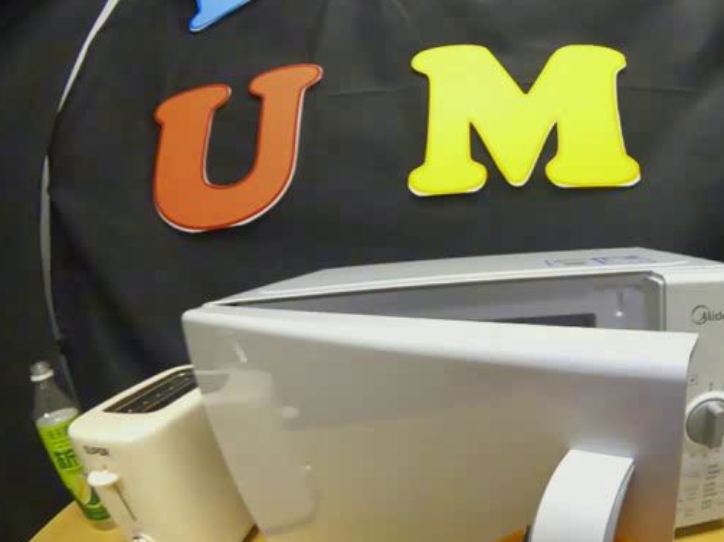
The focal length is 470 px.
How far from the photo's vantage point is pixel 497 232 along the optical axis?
62.8cm

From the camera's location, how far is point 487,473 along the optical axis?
0.132 m

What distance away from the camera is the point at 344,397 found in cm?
17.5

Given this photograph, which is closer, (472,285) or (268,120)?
(472,285)

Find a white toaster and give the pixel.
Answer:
(157, 472)

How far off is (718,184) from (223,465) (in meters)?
0.754

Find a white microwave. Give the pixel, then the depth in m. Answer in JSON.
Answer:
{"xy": [718, 314], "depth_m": 0.211}

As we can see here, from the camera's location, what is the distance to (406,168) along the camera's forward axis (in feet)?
2.157

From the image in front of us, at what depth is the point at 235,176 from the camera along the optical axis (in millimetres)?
698

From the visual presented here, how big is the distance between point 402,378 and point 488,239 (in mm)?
516

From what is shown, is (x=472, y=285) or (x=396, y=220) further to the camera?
(x=396, y=220)

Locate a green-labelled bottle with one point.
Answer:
(56, 436)

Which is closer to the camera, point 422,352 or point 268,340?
point 422,352

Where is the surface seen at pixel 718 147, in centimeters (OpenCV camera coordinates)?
(51.2, -24.6, 53.0)

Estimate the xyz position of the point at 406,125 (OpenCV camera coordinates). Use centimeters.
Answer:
(4.8, -24.2, 65.9)

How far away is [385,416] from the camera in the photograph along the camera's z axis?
6.30 inches

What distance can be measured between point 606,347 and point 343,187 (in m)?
0.592

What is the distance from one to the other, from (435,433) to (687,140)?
0.677m

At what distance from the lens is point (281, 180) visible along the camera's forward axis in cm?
68.5

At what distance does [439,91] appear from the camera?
2.138ft
